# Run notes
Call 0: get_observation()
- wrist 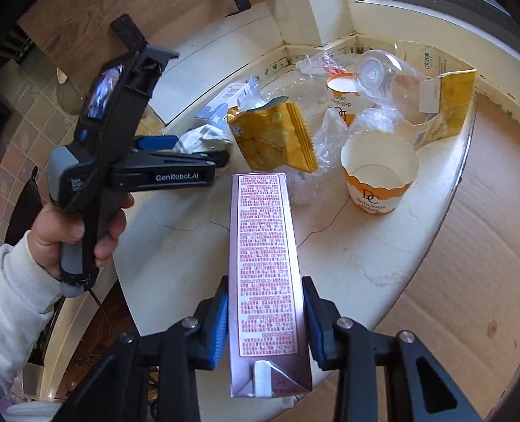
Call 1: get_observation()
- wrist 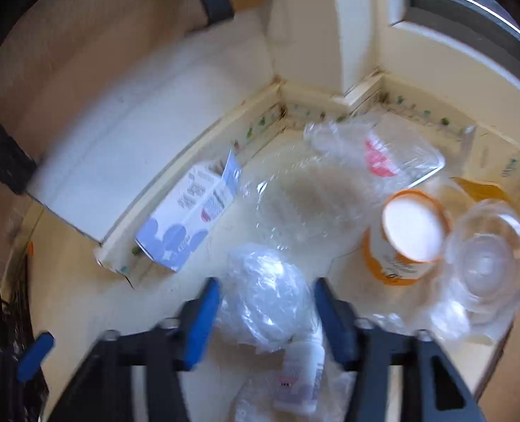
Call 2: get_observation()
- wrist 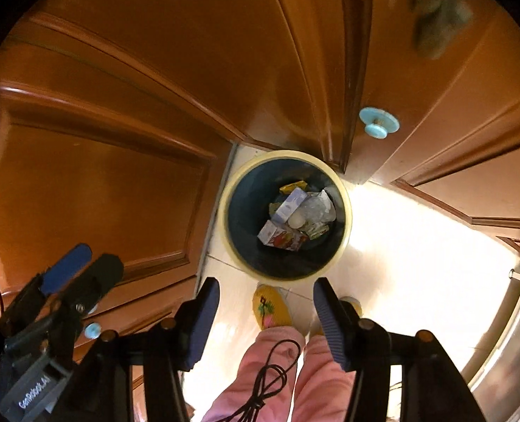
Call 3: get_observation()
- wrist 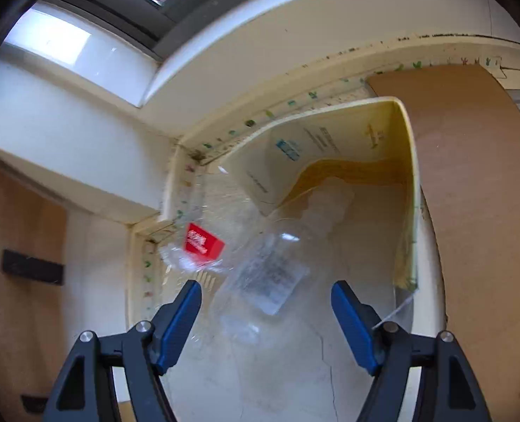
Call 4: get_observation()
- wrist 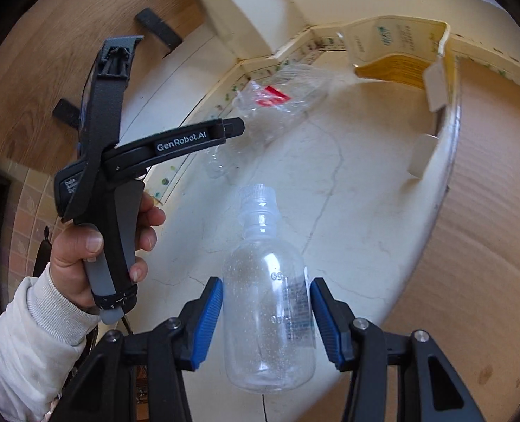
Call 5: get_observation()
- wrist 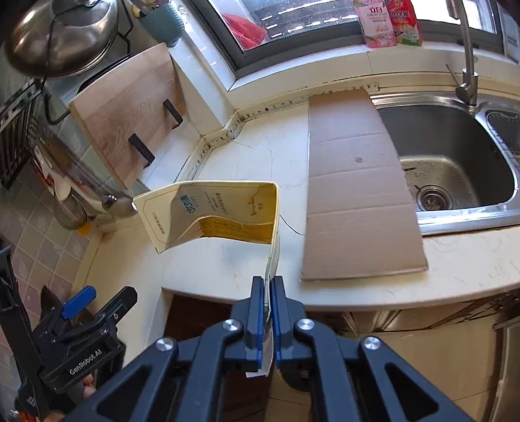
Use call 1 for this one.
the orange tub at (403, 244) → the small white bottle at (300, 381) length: 0.093m
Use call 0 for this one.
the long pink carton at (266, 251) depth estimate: 0.109m
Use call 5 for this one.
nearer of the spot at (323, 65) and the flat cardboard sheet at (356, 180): The flat cardboard sheet at (356, 180)
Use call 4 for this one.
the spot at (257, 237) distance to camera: 0.121m
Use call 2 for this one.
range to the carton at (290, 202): 0.519m
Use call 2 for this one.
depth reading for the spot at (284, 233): 0.512m
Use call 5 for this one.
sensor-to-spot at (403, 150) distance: 0.499m
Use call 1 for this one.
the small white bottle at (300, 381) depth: 0.085m
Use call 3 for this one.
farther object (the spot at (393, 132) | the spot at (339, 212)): The spot at (339, 212)
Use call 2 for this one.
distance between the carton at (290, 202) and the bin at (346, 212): 0.203m
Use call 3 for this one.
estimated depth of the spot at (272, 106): 0.214m
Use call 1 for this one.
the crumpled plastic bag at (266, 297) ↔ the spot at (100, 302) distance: 0.213m
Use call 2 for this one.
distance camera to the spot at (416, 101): 0.098m
